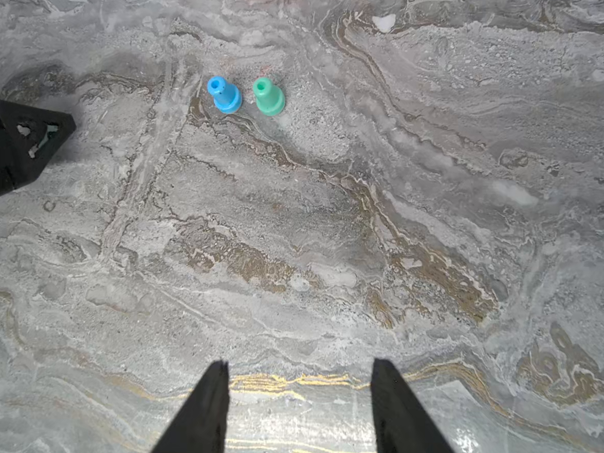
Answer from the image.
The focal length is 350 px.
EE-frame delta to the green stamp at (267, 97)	left by 3.3 centimeters / up by 1.8 centimeters / forward by 23.4 centimeters
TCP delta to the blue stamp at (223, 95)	left by 7.3 centimeters / up by 1.7 centimeters / forward by 24.5 centimeters
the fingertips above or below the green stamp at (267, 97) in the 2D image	below
